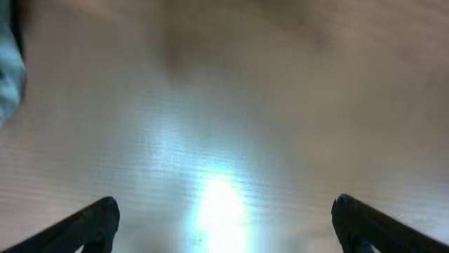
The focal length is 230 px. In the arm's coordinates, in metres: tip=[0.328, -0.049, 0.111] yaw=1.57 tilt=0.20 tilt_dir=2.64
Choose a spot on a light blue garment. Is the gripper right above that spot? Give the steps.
Light blue garment: pixel (11, 62)
Going straight down, the gripper lands at: (212, 126)
Error right in the image ≈ -0.155 m
Error up in the image ≈ 0.056 m
Image right, in the arm's axes = (cos(yaw), sin(yaw)) = (cos(1.57), sin(1.57)) = (0.001, 1.000)
Image up, in the arm's axes = (-sin(yaw), cos(yaw)) = (-1.000, 0.001)
Move = error right * image right + error up * image up = -0.155 * (0.001, 1.000) + 0.056 * (-1.000, 0.001) = (-0.056, -0.155) m
New position = tip + move = (0.328, -0.049) + (-0.056, -0.155) = (0.272, -0.204) m
Distance to move = sqrt((-0.056)^2 + (-0.155)^2) = 0.165 m
Lined up (within 0.02 m)? 0.165 >= 0.02, so no
